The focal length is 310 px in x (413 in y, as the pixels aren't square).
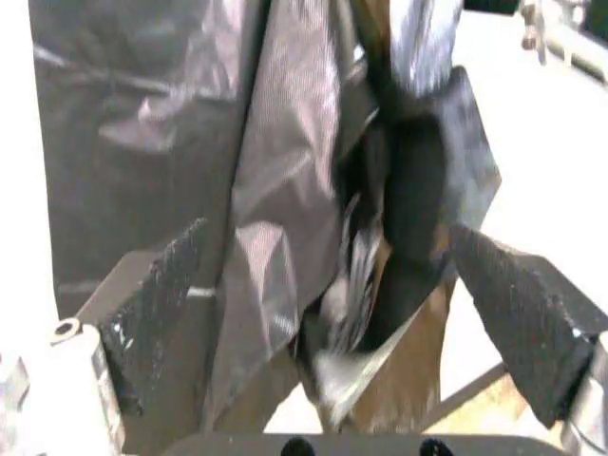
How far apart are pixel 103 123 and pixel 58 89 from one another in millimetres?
27

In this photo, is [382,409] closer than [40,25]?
No

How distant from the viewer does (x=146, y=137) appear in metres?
0.213

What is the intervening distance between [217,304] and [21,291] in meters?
0.162

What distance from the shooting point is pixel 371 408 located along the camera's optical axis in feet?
0.802

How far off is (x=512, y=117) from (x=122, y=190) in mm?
584

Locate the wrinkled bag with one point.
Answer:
[275, 228]

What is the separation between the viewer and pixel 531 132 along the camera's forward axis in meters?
0.553

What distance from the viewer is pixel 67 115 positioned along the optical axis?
197mm

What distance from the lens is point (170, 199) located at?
22.5cm

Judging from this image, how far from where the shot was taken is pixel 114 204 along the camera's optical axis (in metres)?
0.217

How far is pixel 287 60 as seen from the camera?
0.208 m

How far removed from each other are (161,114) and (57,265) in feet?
0.364

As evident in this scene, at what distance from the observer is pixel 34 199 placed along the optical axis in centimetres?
23.5

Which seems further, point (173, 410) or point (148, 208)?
point (173, 410)

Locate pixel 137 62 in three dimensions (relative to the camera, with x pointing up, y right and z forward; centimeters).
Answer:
(8.5, -11.2, 20.3)

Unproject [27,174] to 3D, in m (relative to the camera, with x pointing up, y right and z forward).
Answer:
(0.033, -0.209, 0.227)

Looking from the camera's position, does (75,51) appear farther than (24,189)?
No
